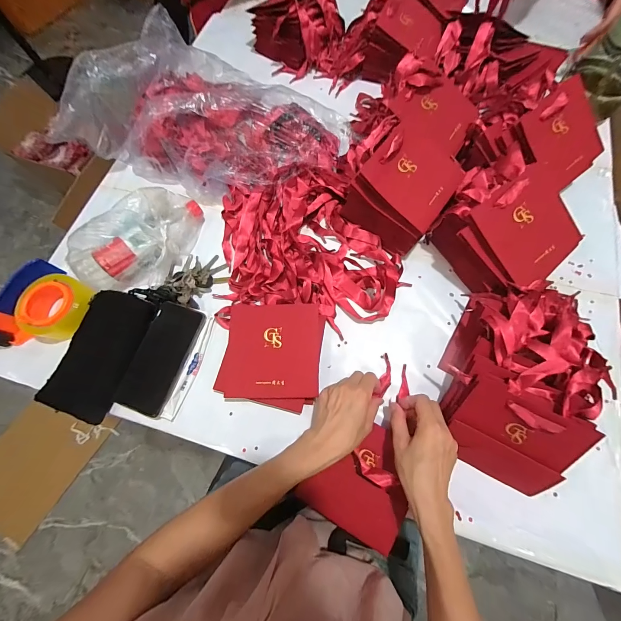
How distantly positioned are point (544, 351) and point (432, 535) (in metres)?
0.253

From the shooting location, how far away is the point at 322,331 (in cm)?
48.1

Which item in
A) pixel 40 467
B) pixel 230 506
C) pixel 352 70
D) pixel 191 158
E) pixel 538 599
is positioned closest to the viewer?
pixel 230 506

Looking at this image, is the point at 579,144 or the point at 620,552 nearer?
the point at 620,552

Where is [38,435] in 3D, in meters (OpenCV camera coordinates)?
(-1.261, 0.574, 1.470)

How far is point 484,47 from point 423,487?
2.511ft

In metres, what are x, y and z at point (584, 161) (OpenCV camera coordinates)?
(0.468, -0.255, 0.484)

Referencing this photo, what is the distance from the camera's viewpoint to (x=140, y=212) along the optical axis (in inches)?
20.30

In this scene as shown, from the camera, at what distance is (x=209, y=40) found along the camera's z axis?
0.704 m

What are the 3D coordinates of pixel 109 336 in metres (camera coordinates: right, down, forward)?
(-0.324, 0.041, 0.501)

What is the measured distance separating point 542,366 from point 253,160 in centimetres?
54.1

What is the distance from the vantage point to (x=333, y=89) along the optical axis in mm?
662

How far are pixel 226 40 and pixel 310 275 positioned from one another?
0.664 metres

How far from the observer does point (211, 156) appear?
550 millimetres

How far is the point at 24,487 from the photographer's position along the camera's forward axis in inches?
59.75

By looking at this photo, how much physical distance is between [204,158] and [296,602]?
0.635 metres

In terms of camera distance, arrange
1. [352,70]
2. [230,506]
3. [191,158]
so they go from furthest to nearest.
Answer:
1. [352,70]
2. [191,158]
3. [230,506]

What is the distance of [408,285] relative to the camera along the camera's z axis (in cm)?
50.9

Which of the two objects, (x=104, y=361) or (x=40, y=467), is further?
(x=40, y=467)

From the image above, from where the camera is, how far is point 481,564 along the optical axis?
3.371 feet

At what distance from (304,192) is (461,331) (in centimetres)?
36.7

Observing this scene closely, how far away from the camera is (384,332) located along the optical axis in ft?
1.599

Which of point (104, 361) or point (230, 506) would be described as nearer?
point (230, 506)
